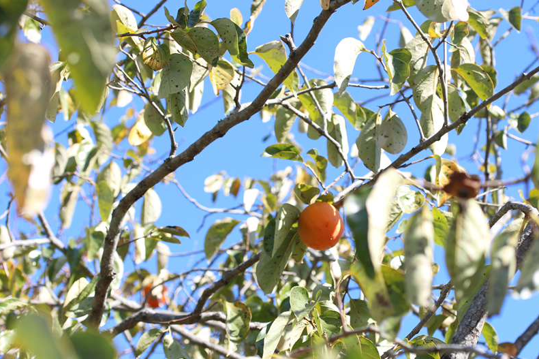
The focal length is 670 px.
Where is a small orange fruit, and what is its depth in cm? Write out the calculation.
Position in the image: (320, 226)
Opposite edges: (319, 250), (321, 201)
Size in the image = √((321 − 319)² + (250 − 201)²) = 49 px
Physical size ≈ 6.1 cm
Depth = focal length × physical size / size in the image = 670 × 6.1 / 49 = 83.4 cm
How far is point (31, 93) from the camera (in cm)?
43.4
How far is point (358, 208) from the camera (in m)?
0.505
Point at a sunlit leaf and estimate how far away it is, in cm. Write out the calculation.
Position in the image: (345, 60)
Opposite edges: (339, 92), (352, 38)
Size in the image = √((352 − 339)² + (92 − 38)²) = 56 px
Physical size ≈ 7.2 cm
Depth = focal length × physical size / size in the image = 670 × 7.2 / 56 = 86.1 cm
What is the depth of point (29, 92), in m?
0.434
